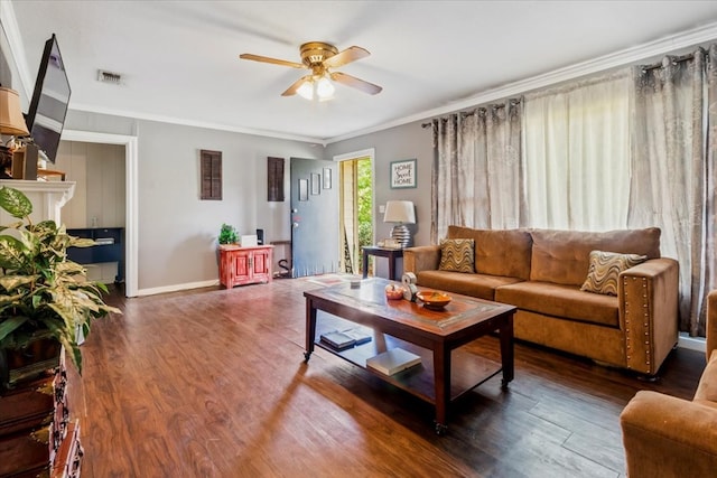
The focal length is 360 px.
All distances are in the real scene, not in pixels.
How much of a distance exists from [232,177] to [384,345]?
13.2ft

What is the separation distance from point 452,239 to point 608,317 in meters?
1.84

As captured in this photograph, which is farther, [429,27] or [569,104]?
[569,104]

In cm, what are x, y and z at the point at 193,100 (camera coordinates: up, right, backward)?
(159, -189, -416)

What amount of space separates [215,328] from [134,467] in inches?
74.7

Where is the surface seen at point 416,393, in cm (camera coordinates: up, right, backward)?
(-80, 30, -188)

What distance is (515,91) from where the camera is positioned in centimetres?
377

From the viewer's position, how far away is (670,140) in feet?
9.16

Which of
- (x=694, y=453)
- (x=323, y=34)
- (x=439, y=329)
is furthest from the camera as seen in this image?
(x=323, y=34)

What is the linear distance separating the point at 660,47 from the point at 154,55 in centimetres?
404

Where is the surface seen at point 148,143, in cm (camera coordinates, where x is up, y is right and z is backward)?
(125, -276, -478)

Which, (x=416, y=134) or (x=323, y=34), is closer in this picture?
(x=323, y=34)

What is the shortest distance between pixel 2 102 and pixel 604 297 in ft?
11.7

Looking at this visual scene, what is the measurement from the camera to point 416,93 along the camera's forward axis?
13.1 feet

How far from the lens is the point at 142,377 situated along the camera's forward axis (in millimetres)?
2387

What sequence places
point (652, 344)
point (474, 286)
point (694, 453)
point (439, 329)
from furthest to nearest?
1. point (474, 286)
2. point (652, 344)
3. point (439, 329)
4. point (694, 453)

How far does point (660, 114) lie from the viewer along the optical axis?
9.32ft

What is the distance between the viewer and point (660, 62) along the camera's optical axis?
2.84 metres

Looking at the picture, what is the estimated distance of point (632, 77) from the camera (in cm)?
296

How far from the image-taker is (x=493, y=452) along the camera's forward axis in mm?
1617

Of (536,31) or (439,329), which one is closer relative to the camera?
(439,329)

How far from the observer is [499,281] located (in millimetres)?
3219

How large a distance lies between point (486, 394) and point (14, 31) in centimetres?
394
